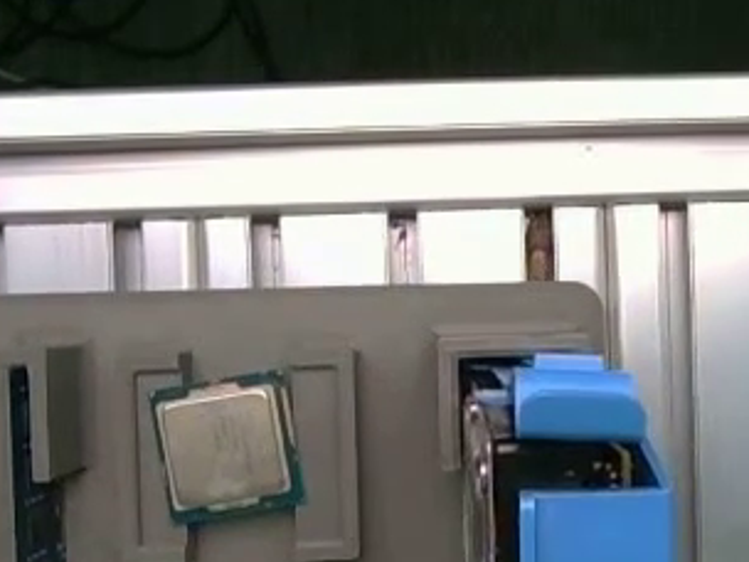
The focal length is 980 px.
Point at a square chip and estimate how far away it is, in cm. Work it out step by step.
Location: (227, 432)
Opposite edges: (217, 382), (240, 513)
Apparent size = sqrt((240 - 217)^2 + (513 - 382)^2) = 133 px
True size ≈ 3.6 cm
Depth = focal length * true size / apparent size = 980 * 3.6 / 133 = 26.5 cm
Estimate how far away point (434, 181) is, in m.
0.287
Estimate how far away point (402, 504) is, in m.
0.279
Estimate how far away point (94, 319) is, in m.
0.275
